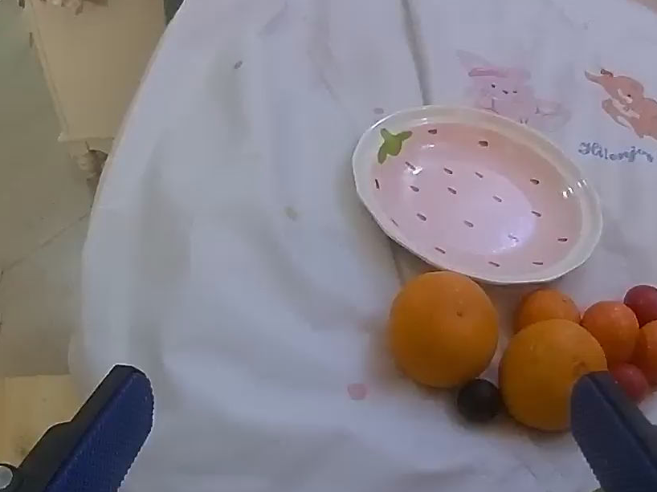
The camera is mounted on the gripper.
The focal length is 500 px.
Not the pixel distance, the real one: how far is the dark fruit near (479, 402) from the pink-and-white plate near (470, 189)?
Just about 0.198 m.
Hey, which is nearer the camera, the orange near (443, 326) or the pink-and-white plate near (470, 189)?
The orange is nearer.
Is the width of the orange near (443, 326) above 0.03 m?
Yes.
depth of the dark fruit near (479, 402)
I'd say 0.244 m.
